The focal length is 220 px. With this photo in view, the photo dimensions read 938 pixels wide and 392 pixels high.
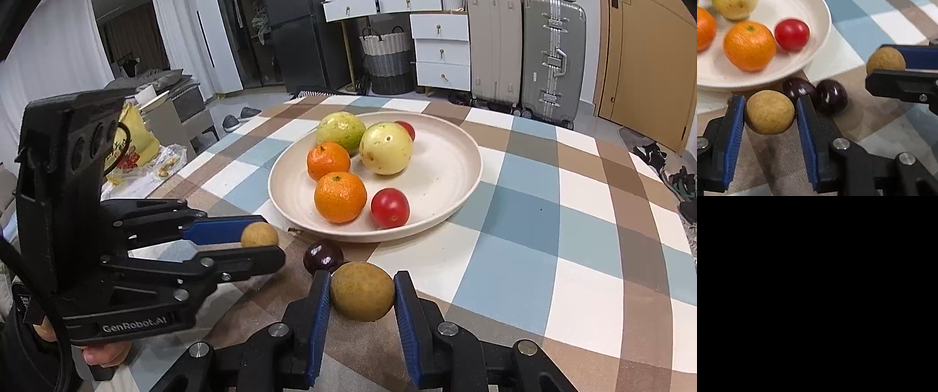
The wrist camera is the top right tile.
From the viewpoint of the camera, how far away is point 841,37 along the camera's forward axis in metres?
0.27

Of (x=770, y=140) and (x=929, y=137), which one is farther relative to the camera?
(x=929, y=137)

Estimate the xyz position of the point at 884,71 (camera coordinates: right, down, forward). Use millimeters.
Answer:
(34, -12, 109)

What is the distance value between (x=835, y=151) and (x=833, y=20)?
24.0 cm

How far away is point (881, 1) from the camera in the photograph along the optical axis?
0.36m

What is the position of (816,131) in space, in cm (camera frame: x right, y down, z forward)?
(0.0, 1.4, 9.3)

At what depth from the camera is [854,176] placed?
0.228ft

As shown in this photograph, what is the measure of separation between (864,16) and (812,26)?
0.323ft

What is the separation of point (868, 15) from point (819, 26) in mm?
107

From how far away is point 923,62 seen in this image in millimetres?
129

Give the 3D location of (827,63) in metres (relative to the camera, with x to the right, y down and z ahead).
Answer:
(0.011, -0.037, 0.242)

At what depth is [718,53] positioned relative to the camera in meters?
0.21

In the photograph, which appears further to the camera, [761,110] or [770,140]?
[770,140]

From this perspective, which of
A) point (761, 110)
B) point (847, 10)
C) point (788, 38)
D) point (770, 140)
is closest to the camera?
point (761, 110)

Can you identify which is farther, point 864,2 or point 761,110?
point 864,2

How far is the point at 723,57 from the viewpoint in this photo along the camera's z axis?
0.692ft

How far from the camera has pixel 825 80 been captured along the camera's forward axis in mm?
199

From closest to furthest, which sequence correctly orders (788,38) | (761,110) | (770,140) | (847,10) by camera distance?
(761,110)
(770,140)
(788,38)
(847,10)

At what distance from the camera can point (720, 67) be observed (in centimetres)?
20.3

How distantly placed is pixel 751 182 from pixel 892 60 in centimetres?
13.1

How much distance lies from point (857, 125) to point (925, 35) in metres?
0.22

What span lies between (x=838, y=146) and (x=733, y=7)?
19.8cm

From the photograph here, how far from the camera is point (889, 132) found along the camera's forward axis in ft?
0.70
